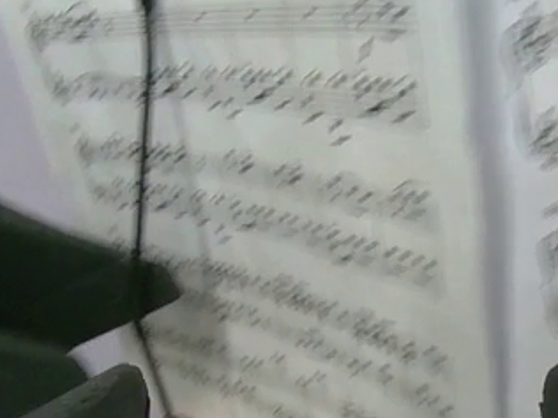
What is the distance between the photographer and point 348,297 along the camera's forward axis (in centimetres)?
21.9

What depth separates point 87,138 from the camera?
0.951 ft

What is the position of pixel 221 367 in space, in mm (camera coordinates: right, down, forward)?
(-22, 62, 298)

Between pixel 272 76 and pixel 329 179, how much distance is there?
0.030 m

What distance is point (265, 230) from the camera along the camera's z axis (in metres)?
0.236

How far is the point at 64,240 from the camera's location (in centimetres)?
26.2

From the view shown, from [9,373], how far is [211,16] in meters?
0.105

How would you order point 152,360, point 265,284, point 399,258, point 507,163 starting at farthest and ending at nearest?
point 152,360, point 265,284, point 399,258, point 507,163

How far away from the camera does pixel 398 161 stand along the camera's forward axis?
18.2 centimetres

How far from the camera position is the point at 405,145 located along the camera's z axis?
0.178 m

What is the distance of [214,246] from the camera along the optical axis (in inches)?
10.28

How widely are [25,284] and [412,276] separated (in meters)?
0.141

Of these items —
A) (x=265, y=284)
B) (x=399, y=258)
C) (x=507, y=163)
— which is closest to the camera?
(x=507, y=163)

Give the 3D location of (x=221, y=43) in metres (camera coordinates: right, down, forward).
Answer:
(-0.015, -0.044, 0.212)

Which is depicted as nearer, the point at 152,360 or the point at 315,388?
the point at 315,388

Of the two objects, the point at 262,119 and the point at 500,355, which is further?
the point at 262,119

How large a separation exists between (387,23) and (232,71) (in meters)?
0.059

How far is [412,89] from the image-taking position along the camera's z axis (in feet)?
0.557

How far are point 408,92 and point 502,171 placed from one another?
2.8 centimetres

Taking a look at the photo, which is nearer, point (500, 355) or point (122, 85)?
point (500, 355)

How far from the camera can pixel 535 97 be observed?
147mm

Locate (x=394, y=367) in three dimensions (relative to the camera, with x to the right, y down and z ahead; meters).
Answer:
(0.034, 0.046, 0.216)

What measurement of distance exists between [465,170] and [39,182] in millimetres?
573
